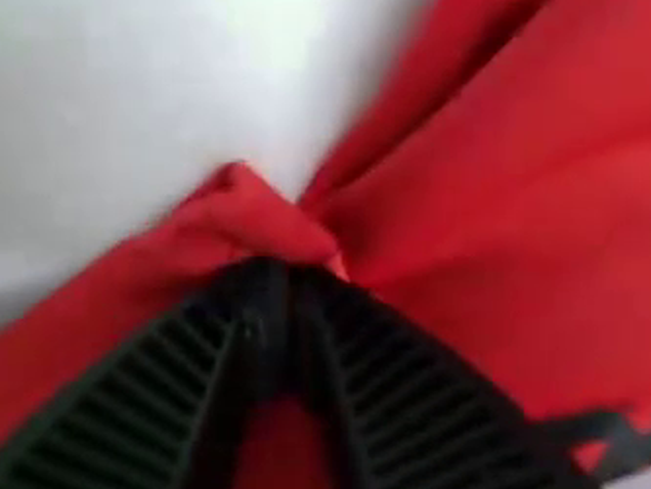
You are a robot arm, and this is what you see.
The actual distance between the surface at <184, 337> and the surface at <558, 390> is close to 0.060 m.
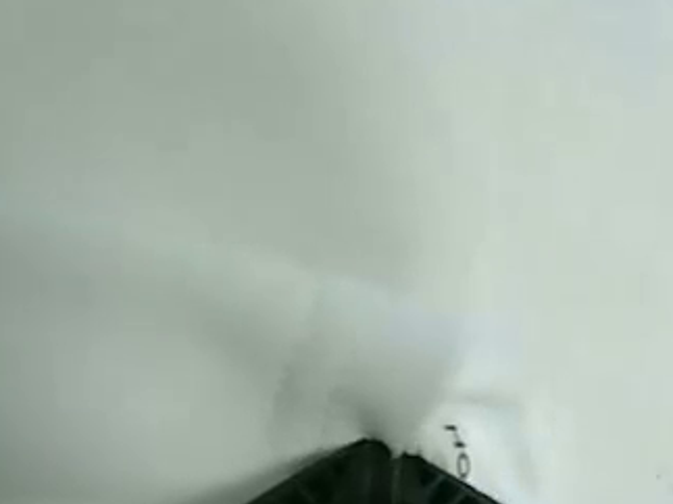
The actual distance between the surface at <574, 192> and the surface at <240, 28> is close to 0.044 m.
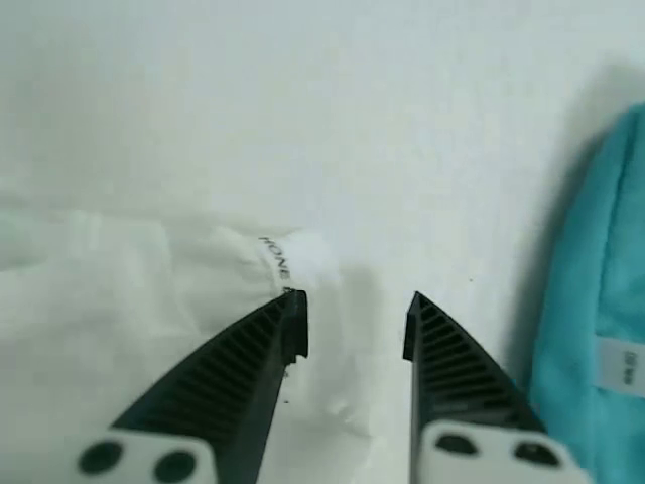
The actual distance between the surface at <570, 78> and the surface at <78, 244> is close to 0.160 m.
